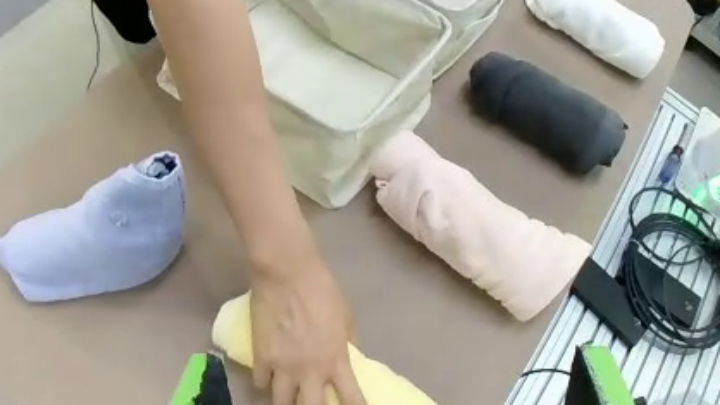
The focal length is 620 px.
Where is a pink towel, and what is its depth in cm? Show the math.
Location: (507, 250)
Opposite edges: (371, 168), (564, 288)
Size in the image = √((564 − 371)² + (288 − 168)²) = 227 px
Physical size ≈ 23.9 cm
Distance from the camera = focal length × physical size ÷ size in the image = 620 × 23.9 ÷ 227 = 65.3 cm
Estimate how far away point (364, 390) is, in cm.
52.9
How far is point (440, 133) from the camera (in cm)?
76.3
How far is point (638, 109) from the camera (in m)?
0.866
